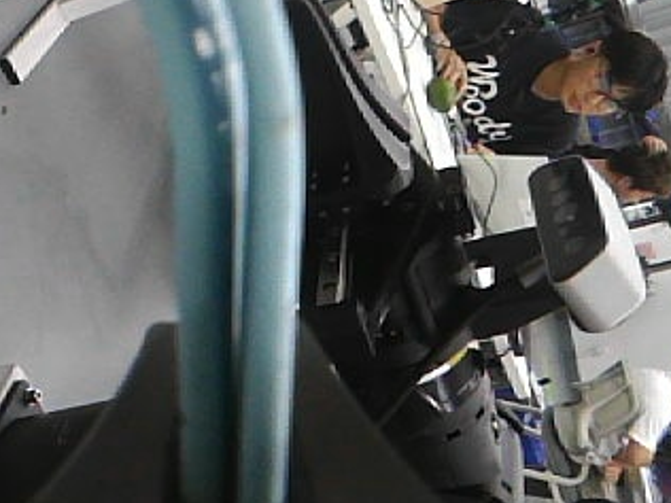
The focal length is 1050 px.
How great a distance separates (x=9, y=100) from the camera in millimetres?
1930

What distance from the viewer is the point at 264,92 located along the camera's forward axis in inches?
3.22

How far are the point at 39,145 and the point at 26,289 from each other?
1.050 ft

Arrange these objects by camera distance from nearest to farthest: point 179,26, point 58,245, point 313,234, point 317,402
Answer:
point 179,26 → point 317,402 → point 313,234 → point 58,245

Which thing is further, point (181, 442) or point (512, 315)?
point (512, 315)

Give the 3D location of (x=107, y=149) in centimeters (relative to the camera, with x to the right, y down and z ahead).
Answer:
(-51.5, -22.7, 231.4)

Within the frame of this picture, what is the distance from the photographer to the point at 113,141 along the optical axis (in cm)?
234.9

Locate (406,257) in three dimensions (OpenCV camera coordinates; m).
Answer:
(0.026, 0.002, 0.389)

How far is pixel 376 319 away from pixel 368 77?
0.301 feet

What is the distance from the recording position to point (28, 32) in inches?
79.89

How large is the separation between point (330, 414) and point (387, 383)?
0.997ft

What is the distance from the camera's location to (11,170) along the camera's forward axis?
188.2 cm

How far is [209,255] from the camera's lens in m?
0.086

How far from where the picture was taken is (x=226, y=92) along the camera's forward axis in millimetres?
81

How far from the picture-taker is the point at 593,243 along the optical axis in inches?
14.17

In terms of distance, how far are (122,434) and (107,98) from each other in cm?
236.5

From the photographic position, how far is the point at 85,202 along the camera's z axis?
2150 millimetres

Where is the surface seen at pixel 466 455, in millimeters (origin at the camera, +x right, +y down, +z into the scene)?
(51, 80, 438)

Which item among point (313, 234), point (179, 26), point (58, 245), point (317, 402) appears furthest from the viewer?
point (58, 245)

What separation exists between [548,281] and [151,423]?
289 mm

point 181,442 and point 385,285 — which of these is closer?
point 181,442

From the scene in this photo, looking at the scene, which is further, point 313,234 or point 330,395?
point 313,234

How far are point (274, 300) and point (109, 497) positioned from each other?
0.021m
